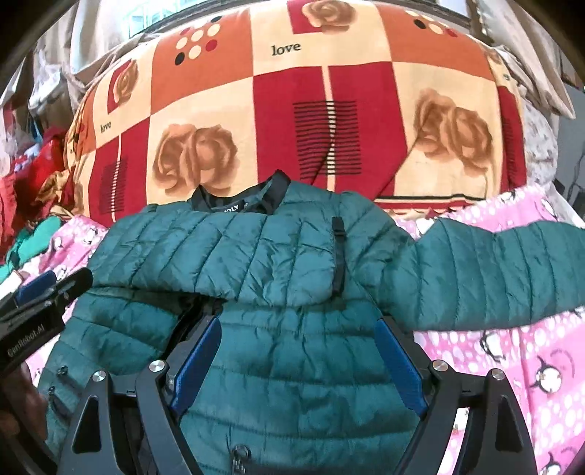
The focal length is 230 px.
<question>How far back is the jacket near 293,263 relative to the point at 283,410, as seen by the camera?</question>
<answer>Approximately 0.113 meters.</answer>
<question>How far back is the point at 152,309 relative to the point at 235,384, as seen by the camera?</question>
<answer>Approximately 0.058 meters.</answer>
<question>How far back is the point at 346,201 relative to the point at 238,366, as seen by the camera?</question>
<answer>Approximately 0.142 meters.</answer>
